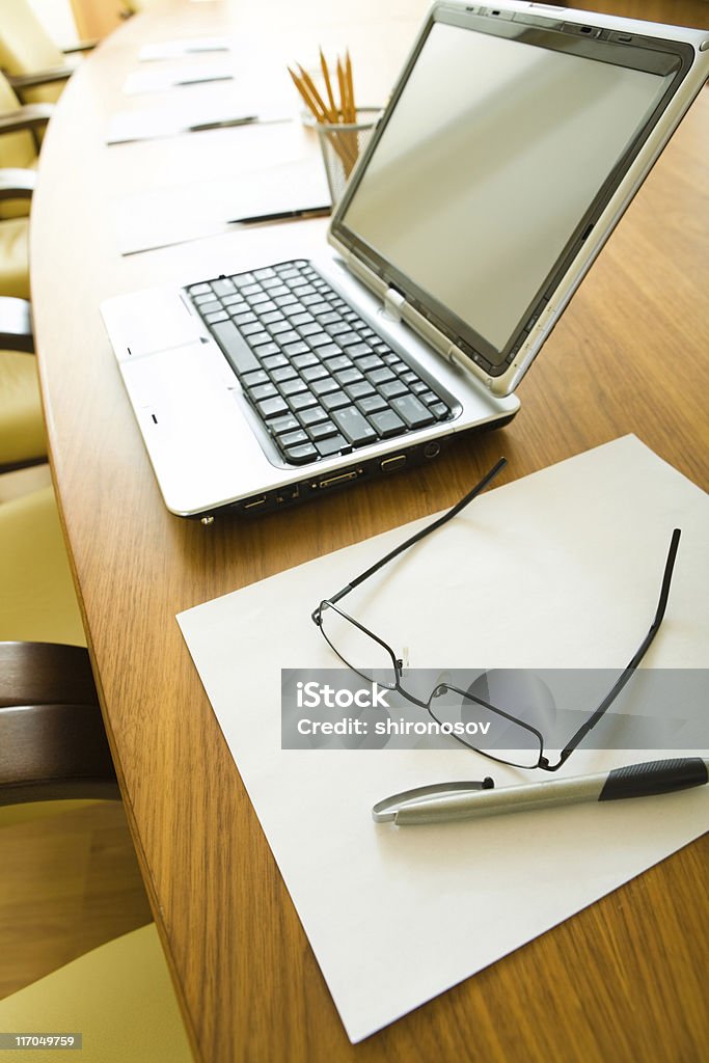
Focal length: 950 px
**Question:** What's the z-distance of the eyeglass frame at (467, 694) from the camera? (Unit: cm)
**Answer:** About 48.5 centimeters.

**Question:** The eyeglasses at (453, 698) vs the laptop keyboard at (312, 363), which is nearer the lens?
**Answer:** The eyeglasses.

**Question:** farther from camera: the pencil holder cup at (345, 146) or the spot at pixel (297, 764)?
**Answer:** The pencil holder cup at (345, 146).

